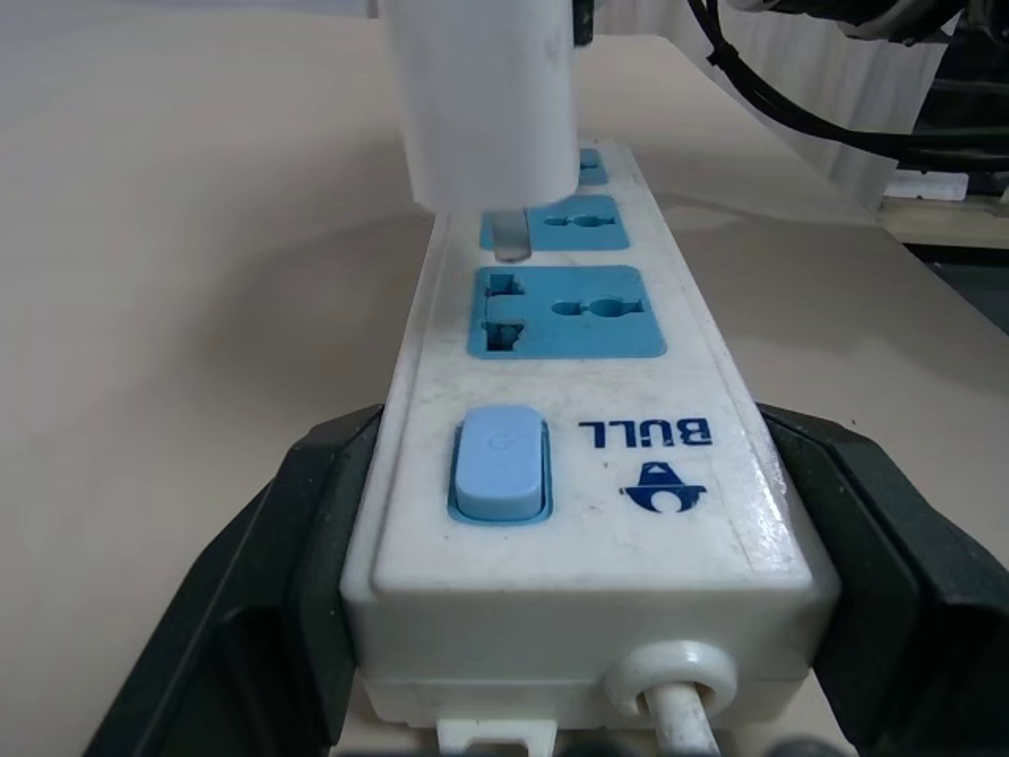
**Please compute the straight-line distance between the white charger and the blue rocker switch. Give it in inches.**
about 1.7 inches

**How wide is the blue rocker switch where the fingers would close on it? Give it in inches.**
about 0.5 inches

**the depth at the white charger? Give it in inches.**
about 2.9 inches

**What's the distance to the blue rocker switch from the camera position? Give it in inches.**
about 3.0 inches

